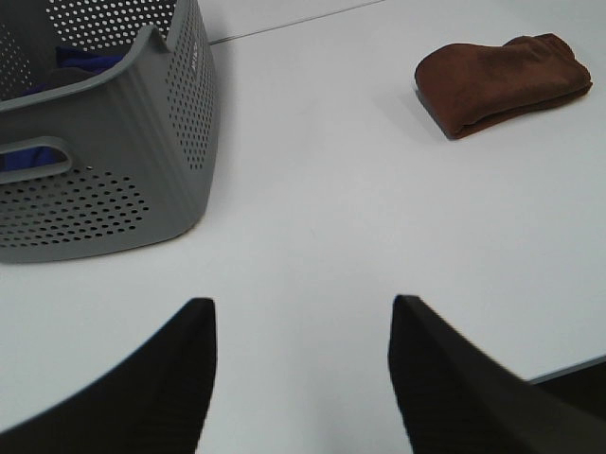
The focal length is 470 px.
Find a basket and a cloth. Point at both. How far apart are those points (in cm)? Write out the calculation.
Basket: at (133, 130), depth ≈ 35.6 cm
Cloth: at (474, 87), depth ≈ 48.8 cm
Gap in the image plane ≈ 31.4 cm
Depth gap = 48.8 - 35.6 = 13.2 cm
Distance = √(gap in the image plane² + depth gap²) = √(31.4² + 13.2²) = 34.1 cm
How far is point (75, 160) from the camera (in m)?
0.36
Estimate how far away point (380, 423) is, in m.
0.33
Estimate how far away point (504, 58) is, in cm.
50.0
